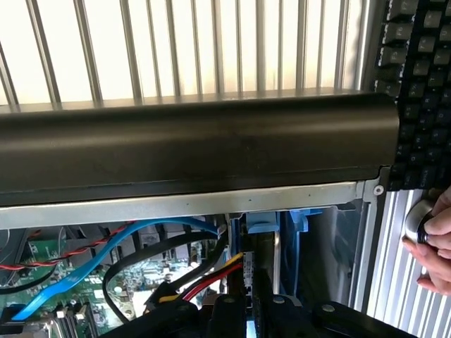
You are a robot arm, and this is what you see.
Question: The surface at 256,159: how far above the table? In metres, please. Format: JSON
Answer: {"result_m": 0.173}

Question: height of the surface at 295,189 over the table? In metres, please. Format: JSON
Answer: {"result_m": 0.172}

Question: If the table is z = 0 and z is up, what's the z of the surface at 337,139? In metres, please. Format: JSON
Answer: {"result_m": 0.172}

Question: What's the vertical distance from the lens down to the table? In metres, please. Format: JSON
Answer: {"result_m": 0.287}

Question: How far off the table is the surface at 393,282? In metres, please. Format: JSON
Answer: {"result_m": 0.000}

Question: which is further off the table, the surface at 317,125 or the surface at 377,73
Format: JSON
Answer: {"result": "surface at 317,125"}

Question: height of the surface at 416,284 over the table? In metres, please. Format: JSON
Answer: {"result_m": 0.000}

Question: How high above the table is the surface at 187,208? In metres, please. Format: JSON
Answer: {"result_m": 0.172}

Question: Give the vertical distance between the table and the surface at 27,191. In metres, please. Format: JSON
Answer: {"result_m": 0.173}

